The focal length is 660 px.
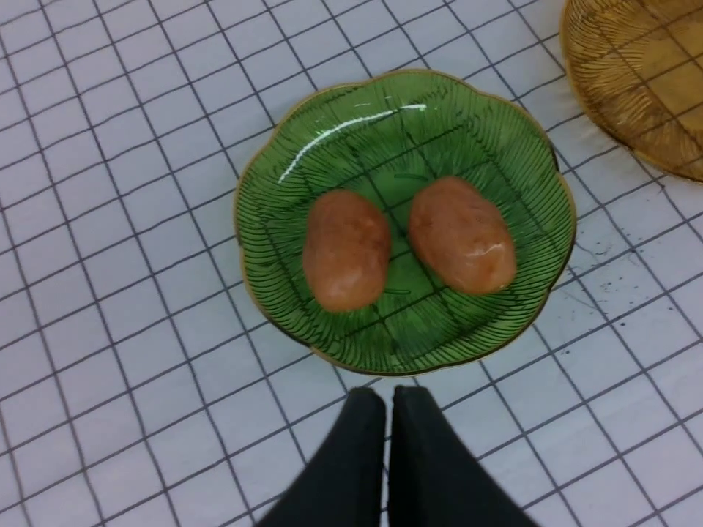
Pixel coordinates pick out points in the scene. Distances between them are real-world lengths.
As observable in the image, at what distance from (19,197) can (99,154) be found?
0.245 ft

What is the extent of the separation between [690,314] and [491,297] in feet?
0.460

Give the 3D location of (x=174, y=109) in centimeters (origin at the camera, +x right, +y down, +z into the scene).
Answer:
(-15.4, -13.4, 58.4)

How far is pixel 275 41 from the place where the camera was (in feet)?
1.964

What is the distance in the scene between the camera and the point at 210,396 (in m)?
0.483

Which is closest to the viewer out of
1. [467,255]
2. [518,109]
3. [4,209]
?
[467,255]

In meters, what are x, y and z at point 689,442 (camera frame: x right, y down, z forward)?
(0.223, 0.118, 0.430)

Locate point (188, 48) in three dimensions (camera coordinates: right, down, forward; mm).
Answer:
(-147, -194, 608)

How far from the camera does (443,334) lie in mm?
470

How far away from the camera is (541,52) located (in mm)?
562

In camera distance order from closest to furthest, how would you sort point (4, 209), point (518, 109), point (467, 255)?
point (467, 255)
point (518, 109)
point (4, 209)

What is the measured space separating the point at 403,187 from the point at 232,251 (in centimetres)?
14.4

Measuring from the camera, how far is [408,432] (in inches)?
3.81

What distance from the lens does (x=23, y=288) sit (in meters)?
0.536

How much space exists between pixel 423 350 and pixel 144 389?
20.7 cm

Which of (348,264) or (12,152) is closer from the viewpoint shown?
(348,264)

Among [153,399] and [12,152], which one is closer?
[153,399]

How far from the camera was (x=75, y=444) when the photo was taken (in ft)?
1.585

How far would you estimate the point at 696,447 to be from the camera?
42.8 cm

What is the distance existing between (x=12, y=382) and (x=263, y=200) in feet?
0.764

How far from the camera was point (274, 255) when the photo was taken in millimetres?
506

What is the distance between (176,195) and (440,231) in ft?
0.765
